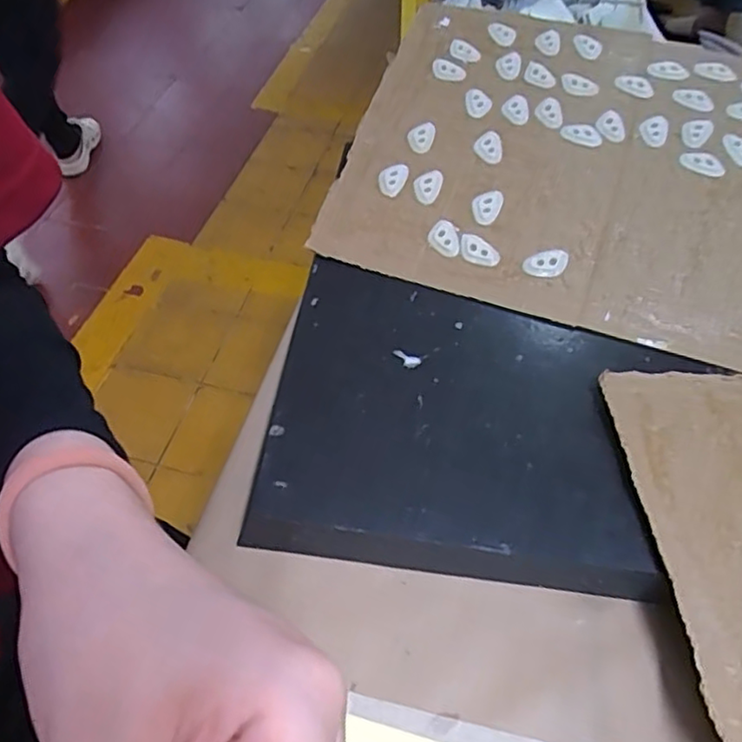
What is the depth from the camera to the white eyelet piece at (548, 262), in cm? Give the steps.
Opposite edges: (522, 264), (568, 263)
Physical size across the line of sight ≈ 2.6 cm
Size in pixels = √((568 - 522)² + (264 - 263)²) = 46 px
Focal length ≈ 650 px
Depth = focal length × physical size / size in pixels = 650 × 2.6 / 46 = 36.7 cm
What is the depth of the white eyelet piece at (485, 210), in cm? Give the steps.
Opposite edges: (487, 191), (487, 225)
Physical size across the line of sight ≈ 2.0 cm
Size in pixels = 225 - 191 = 34 px
Depth = focal length × physical size / size in pixels = 650 × 2.0 / 34 = 38.2 cm
